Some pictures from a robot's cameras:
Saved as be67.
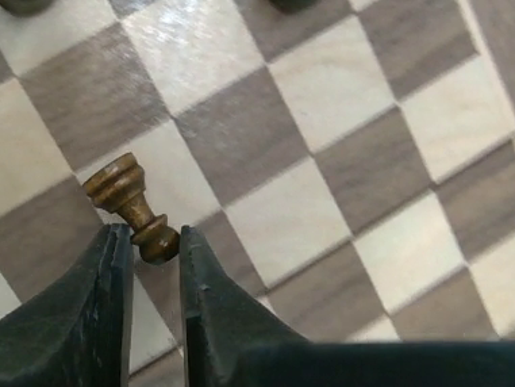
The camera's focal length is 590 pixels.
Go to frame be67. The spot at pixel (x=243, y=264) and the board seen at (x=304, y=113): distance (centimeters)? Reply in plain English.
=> Estimated: 4.7 centimetres.
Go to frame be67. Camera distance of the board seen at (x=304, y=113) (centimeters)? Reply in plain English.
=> Depth: 17.1 centimetres.
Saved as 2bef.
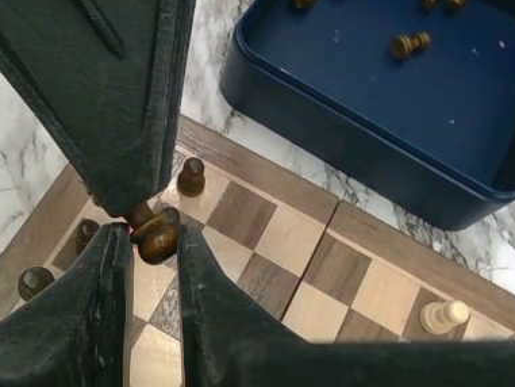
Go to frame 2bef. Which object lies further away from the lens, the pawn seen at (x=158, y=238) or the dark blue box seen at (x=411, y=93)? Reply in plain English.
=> The dark blue box is further away.
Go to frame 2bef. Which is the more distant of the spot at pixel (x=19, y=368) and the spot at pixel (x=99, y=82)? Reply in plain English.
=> The spot at pixel (x=99, y=82), by depth.
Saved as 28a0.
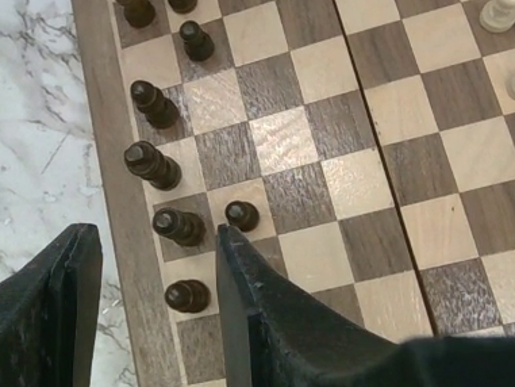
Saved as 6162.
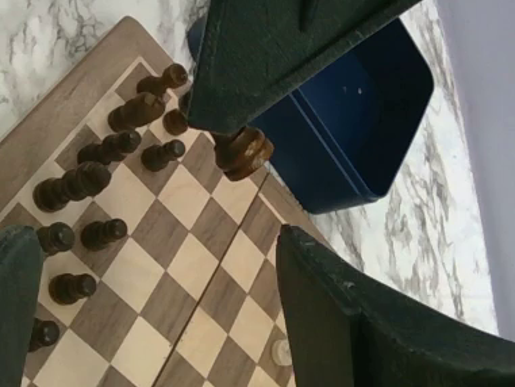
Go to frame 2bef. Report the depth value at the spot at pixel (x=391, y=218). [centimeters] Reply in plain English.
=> Looks like 37.5 centimetres.
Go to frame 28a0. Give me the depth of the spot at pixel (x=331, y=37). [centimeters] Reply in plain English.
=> Its depth is about 30.9 centimetres.
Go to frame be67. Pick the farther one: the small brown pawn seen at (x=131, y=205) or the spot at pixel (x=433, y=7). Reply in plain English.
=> That would be the spot at pixel (x=433, y=7).
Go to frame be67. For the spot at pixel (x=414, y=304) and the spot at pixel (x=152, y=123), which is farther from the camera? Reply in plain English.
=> The spot at pixel (x=414, y=304) lies farther out.
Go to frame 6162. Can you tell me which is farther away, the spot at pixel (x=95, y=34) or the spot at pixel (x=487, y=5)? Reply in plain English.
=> The spot at pixel (x=487, y=5) sits farther back.
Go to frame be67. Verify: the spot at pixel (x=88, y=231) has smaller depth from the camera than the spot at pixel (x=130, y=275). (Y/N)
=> N.
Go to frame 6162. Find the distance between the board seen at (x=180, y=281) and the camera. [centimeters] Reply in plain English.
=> About 33.9 centimetres from the camera.
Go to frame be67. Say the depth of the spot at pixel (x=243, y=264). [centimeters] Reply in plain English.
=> The camera is 17.4 centimetres from the spot at pixel (x=243, y=264).
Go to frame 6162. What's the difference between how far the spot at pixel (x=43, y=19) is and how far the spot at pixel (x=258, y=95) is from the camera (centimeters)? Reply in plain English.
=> I'd say 18.8 centimetres.
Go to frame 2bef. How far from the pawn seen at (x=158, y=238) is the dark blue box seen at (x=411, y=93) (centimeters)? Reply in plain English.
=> The distance is about 31.0 centimetres.
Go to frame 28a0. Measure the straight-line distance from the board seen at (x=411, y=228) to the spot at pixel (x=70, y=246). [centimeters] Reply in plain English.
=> Looks like 20.3 centimetres.
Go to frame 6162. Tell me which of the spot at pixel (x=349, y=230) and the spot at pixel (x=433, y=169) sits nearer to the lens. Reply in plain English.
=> Should be the spot at pixel (x=349, y=230).
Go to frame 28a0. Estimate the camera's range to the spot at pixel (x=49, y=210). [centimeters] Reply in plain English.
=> About 34.0 centimetres.
